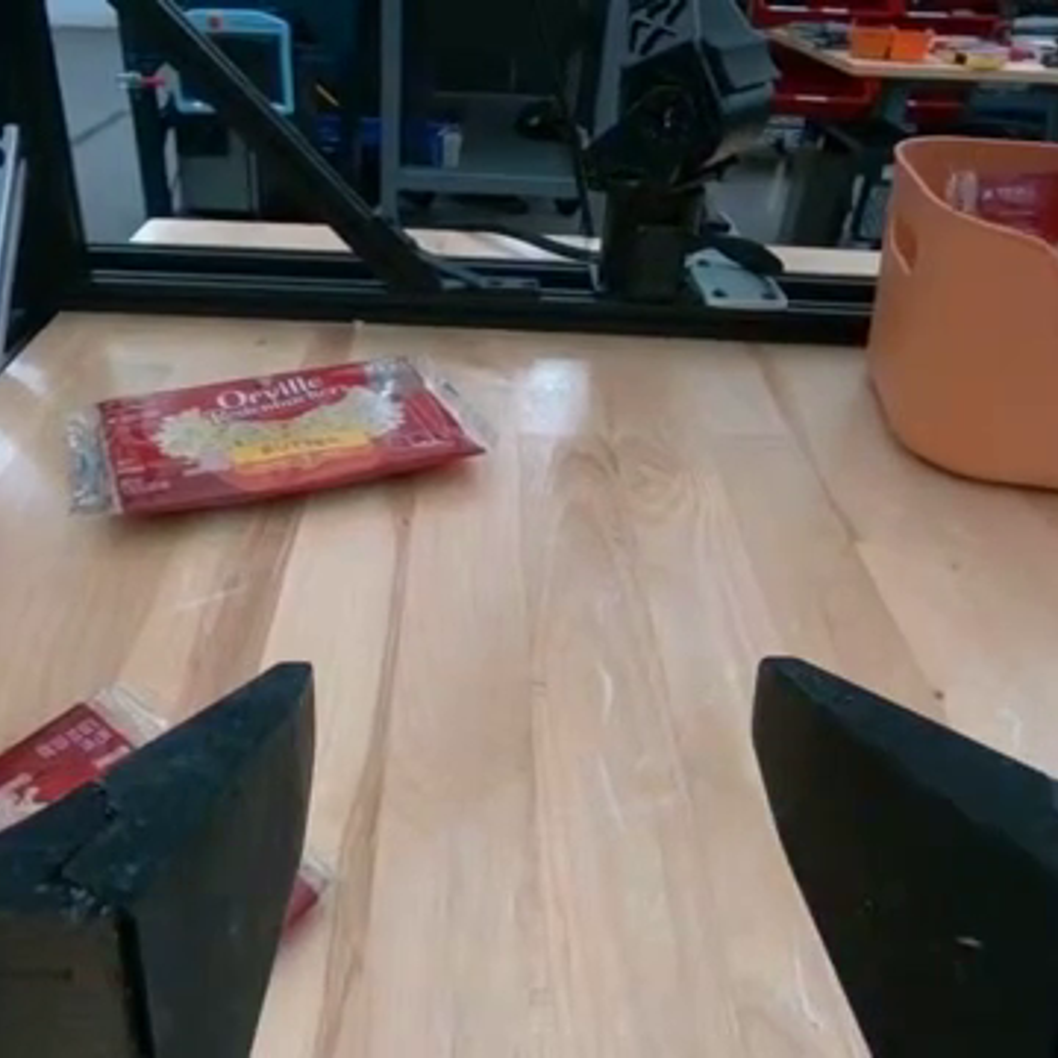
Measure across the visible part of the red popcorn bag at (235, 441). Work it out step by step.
Actual size ≈ 18.0 cm
Endpoints: (74, 466), (466, 407)
Apparent size = sqrt((466 - 74)^2 + (466 - 407)^2) = 396 px
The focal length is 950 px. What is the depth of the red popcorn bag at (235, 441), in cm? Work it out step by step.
Depth = focal length * actual size / apparent size = 950 * 18.0 / 396 = 43.2 cm
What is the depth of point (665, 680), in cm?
32.4
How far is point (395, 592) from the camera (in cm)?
35.9
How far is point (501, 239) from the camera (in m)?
0.652
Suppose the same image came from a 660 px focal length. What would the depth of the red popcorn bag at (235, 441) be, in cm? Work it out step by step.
Depth = focal length * actual size / apparent size = 660 * 18.0 / 396 = 30.0 cm
